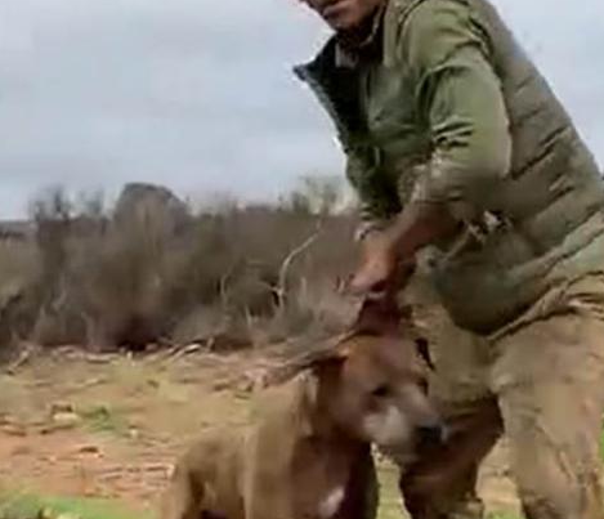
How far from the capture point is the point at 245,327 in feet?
79.2

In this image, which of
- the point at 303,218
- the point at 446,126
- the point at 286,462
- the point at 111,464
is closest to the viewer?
the point at 446,126

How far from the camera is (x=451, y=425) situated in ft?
26.7

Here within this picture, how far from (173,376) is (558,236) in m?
14.7

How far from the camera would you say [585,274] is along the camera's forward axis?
7.57 m

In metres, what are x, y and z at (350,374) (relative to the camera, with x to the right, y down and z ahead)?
(0.17, 0.39, 8.98)

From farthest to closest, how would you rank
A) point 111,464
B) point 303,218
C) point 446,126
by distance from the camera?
point 303,218 > point 111,464 > point 446,126

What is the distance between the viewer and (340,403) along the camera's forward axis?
359 inches

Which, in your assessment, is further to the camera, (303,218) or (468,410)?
(303,218)

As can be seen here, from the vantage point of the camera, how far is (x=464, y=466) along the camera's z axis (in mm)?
8270

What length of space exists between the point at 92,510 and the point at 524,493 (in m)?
8.01

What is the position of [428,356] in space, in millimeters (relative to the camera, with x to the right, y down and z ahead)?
(396, 303, 8304)

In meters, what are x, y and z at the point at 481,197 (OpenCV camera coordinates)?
(0.50, -0.17, 7.36)

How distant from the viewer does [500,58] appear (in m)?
7.50

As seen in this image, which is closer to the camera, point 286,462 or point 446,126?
point 446,126

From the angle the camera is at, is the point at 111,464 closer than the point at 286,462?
No

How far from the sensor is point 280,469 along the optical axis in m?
9.30

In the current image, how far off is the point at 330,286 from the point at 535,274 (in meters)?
15.2

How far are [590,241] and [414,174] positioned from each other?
1.80 ft

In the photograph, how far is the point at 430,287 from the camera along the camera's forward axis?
25.9 feet

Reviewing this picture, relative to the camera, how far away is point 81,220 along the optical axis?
91.8ft

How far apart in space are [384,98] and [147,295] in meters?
17.7

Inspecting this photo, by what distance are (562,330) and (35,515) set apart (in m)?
7.52
